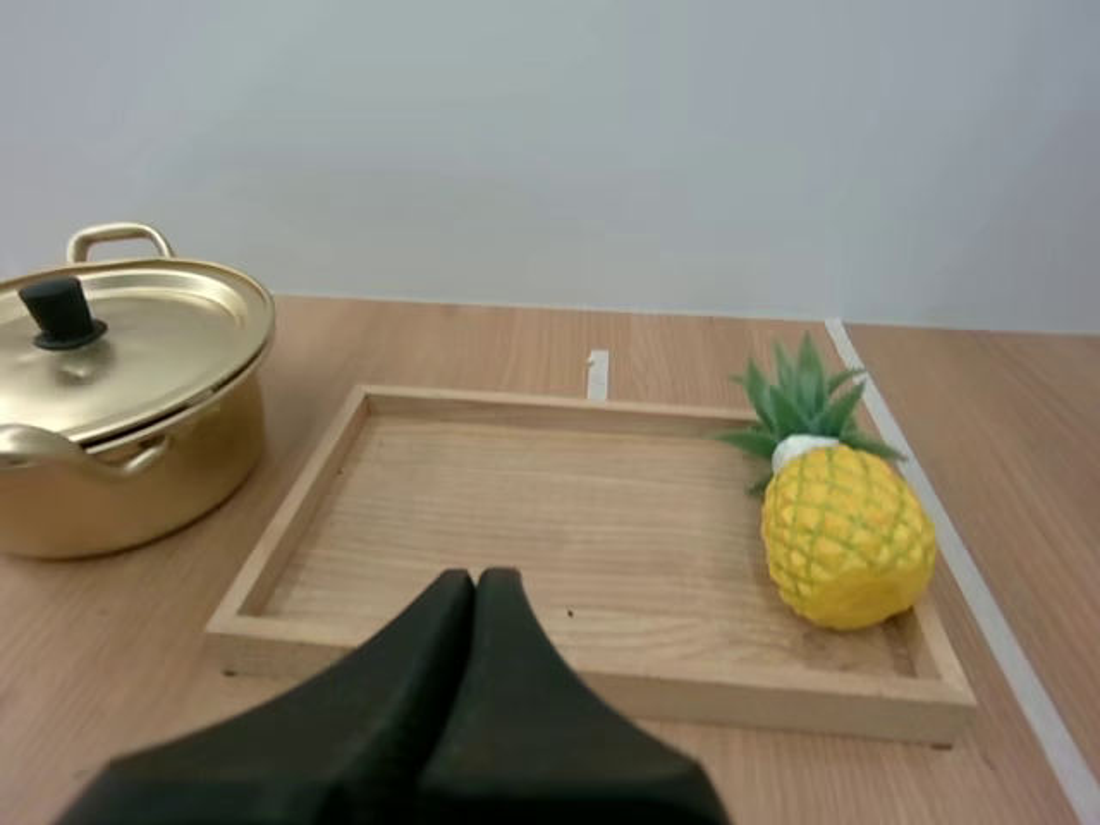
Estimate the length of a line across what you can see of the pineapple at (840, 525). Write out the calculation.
Physical size ≈ 10.1 cm
Endpoints: (777, 384), (882, 619)
Apparent size = sqrt((882 - 777)^2 + (619 - 384)^2) = 257 px
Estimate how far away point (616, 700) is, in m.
0.229
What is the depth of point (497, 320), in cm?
47.2
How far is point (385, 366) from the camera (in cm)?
42.1
